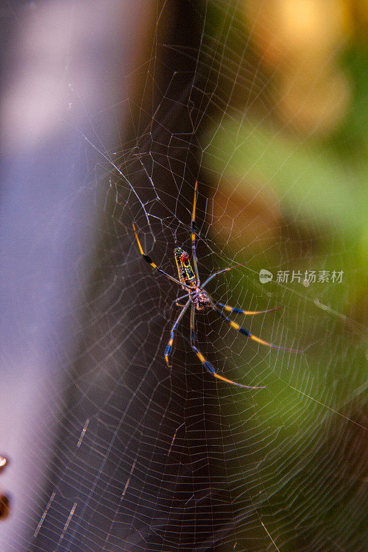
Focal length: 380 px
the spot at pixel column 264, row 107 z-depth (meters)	0.135
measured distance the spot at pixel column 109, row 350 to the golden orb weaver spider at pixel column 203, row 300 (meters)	0.059
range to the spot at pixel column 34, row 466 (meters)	0.173
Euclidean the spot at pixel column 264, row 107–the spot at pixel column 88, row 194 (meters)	0.099
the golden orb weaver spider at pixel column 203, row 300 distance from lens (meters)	0.178
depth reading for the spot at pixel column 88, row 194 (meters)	0.194
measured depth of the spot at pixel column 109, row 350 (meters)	0.198
